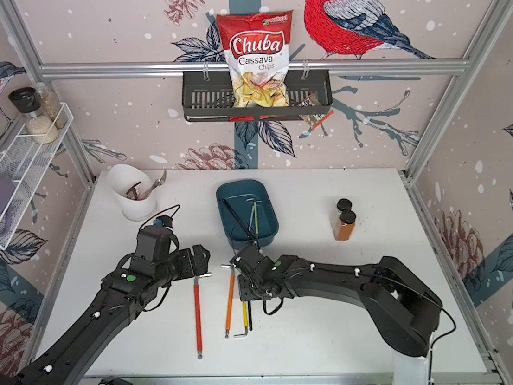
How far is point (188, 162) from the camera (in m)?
1.246
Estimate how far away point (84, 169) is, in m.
1.221
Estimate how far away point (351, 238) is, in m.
1.051
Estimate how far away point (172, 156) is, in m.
1.232
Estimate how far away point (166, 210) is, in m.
0.641
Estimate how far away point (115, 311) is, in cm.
53.1
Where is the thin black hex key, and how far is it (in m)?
(248, 233), 1.062 m
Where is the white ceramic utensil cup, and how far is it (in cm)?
(132, 186), 104.9 cm
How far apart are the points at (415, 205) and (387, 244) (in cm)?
23.0
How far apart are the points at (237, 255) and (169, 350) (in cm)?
32.8
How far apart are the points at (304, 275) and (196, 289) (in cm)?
40.9
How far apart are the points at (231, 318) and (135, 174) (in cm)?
52.8
